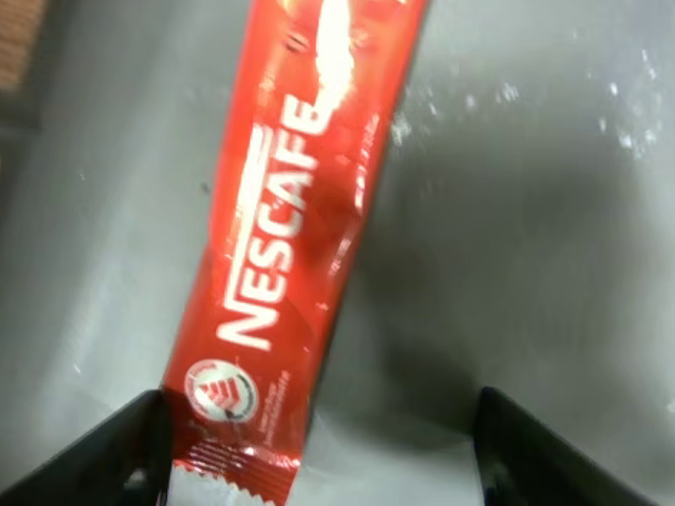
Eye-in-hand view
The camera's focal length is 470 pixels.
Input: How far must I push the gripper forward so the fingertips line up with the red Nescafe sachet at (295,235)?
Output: roughly 0.6cm
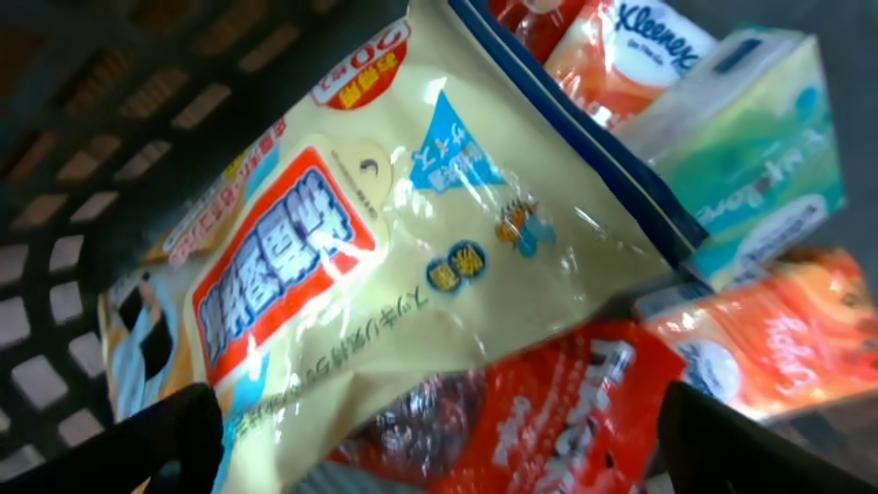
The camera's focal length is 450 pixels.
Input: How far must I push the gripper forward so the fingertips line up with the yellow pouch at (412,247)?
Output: roughly 4.6cm
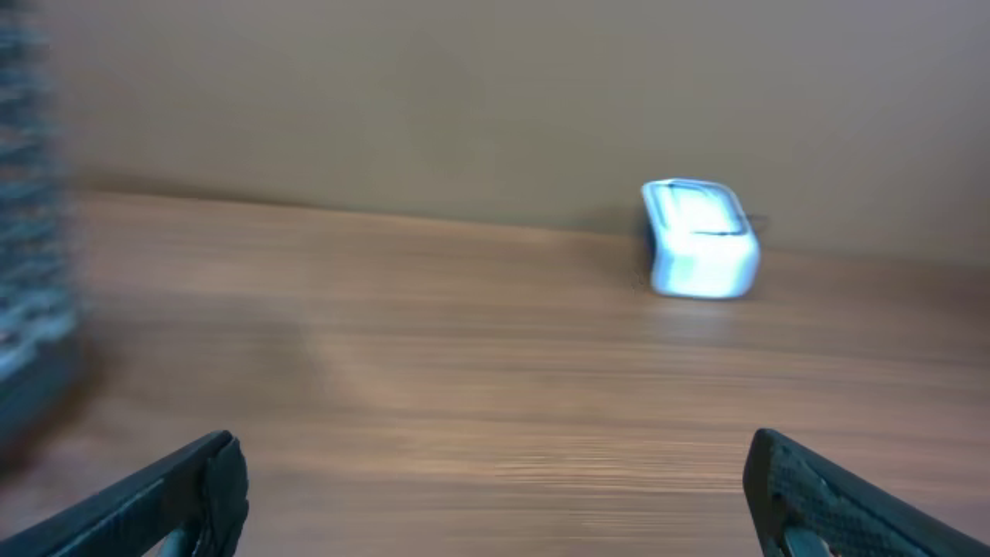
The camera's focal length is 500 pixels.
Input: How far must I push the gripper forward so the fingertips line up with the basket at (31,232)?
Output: roughly 18.0cm
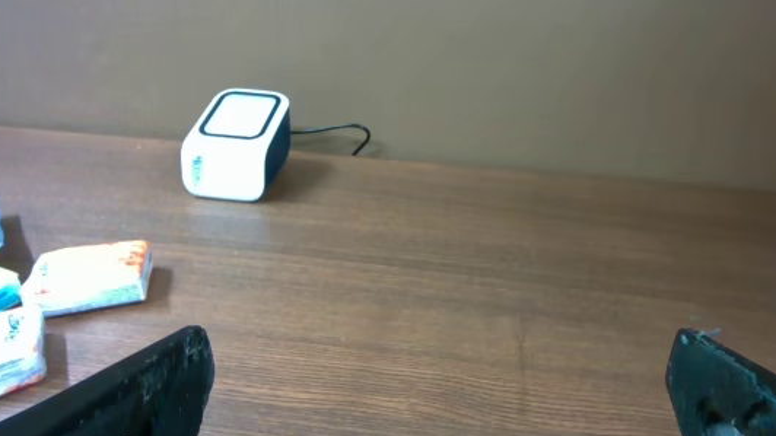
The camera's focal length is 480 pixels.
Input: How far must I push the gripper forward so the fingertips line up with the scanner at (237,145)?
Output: roughly 38.3cm
